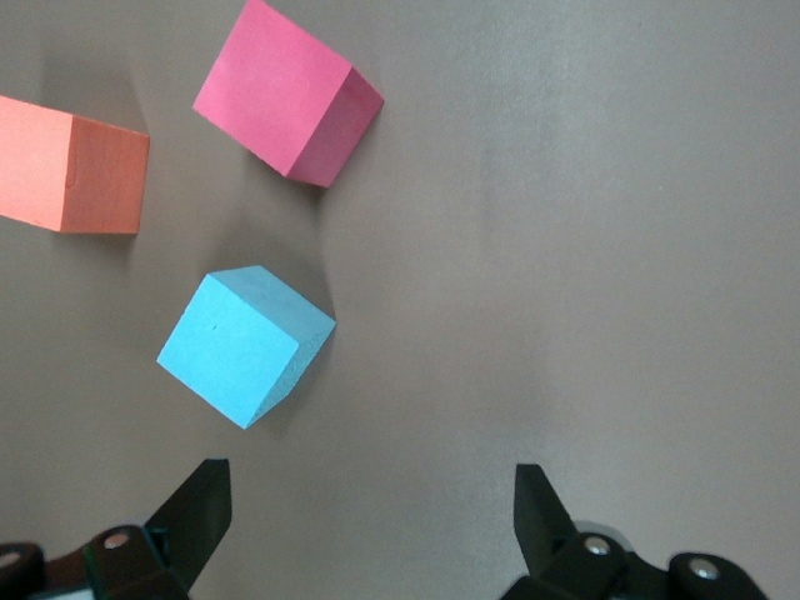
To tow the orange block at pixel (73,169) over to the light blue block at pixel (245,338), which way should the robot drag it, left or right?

right

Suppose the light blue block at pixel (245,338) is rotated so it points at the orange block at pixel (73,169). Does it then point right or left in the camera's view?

left

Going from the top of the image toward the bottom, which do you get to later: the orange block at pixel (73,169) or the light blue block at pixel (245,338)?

the light blue block

